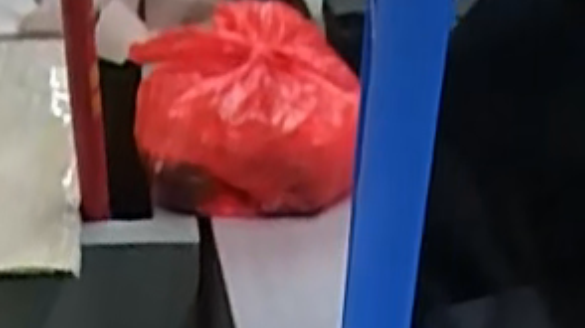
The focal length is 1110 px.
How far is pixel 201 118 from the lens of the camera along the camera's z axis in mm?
842

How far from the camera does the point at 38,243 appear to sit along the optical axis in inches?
30.54

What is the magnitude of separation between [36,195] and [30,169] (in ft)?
0.133

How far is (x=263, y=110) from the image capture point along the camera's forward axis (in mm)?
844

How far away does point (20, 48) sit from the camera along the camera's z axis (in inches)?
43.70

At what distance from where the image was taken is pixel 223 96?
834mm

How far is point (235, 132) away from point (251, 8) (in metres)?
0.155

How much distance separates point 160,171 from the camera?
85.6 cm

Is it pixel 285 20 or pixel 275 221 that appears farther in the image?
pixel 285 20

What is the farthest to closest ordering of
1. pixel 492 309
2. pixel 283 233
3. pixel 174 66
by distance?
pixel 174 66, pixel 283 233, pixel 492 309

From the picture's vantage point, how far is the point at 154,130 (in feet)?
2.951

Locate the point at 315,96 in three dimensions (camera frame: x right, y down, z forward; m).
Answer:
(0.018, -0.053, 0.865)

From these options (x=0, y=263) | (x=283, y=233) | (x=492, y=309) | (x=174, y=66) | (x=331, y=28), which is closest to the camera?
(x=492, y=309)

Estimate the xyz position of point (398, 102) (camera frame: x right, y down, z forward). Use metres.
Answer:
(0.031, -0.018, 0.323)

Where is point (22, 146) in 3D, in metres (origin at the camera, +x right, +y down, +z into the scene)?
(-0.224, -0.015, 0.917)

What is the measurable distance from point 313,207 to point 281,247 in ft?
0.145

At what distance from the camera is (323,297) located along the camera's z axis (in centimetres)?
78.7

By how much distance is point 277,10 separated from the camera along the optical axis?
952mm

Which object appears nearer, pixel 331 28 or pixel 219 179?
pixel 219 179

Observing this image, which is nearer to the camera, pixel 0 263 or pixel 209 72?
pixel 0 263

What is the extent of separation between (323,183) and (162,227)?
126mm

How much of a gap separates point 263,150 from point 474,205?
307 mm

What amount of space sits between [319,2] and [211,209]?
340 millimetres
